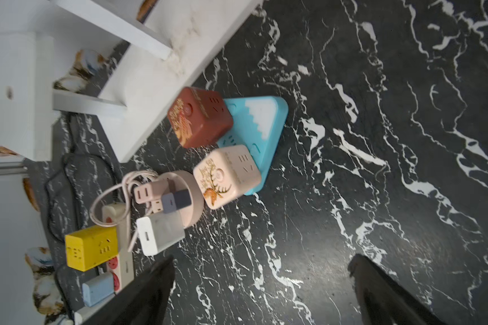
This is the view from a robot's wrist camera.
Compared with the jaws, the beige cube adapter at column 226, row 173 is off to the left.
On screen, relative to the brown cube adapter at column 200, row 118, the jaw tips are lower.
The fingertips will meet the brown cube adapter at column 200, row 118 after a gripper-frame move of 78 millimetres to the left, 26 millimetres up and 160 millimetres forward.
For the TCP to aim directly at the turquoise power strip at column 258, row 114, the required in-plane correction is 9 millimetres to the left and 24 millimetres up.
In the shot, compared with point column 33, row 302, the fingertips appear higher.
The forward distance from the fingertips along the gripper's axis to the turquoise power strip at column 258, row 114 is 185 millimetres.
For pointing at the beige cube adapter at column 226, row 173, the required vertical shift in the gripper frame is down.
